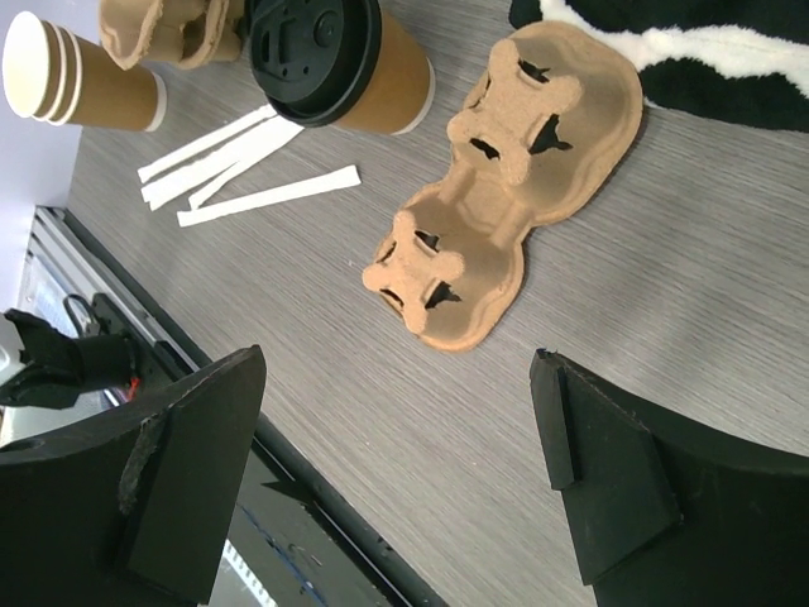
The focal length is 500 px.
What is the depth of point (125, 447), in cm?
7.8
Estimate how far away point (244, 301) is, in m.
0.468
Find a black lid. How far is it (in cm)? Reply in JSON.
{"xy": [312, 47], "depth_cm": 26.9}
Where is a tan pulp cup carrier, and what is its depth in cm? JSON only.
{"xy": [549, 120], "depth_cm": 25.1}
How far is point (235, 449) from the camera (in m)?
0.128
